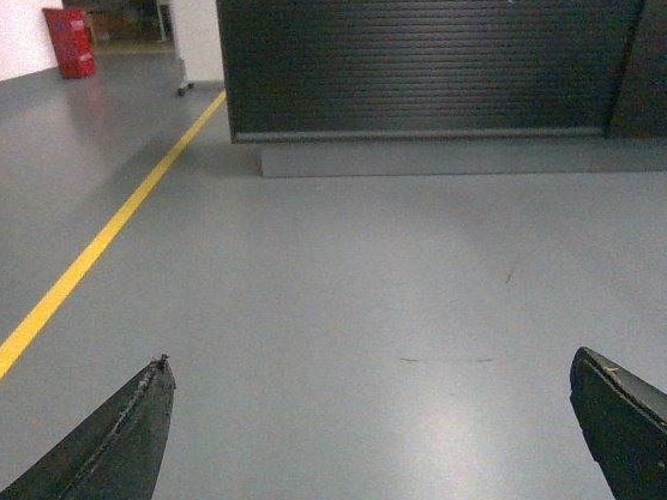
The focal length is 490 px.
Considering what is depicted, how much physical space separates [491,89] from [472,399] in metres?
1.127

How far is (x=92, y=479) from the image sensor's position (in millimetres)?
70

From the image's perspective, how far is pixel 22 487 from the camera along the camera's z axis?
66mm

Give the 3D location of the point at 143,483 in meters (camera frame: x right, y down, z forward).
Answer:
(-0.034, 0.042, 0.084)

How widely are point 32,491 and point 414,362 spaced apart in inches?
35.91

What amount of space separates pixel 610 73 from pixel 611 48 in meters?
0.077

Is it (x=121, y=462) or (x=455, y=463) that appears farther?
(x=455, y=463)

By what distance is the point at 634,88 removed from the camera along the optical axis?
1.605 m

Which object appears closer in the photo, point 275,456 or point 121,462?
point 121,462

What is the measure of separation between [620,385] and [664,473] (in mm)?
15

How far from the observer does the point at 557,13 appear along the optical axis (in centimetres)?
150.4

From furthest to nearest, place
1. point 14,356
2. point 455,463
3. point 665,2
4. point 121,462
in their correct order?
point 665,2 → point 14,356 → point 455,463 → point 121,462

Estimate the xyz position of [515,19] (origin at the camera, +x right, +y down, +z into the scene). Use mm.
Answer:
(556, -706, 1511)

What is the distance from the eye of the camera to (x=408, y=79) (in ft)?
5.188

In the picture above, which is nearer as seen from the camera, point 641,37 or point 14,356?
point 14,356

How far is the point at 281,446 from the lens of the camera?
2.490 ft

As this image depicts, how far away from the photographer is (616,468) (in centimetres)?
8.5

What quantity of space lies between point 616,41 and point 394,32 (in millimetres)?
699

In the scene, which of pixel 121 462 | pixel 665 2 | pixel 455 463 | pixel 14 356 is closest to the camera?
pixel 121 462

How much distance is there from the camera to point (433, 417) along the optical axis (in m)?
0.812

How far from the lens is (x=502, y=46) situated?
154.5 centimetres

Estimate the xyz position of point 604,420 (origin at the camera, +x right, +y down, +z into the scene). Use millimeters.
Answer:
(49, 31, 87)

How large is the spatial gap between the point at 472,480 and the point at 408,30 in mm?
1305
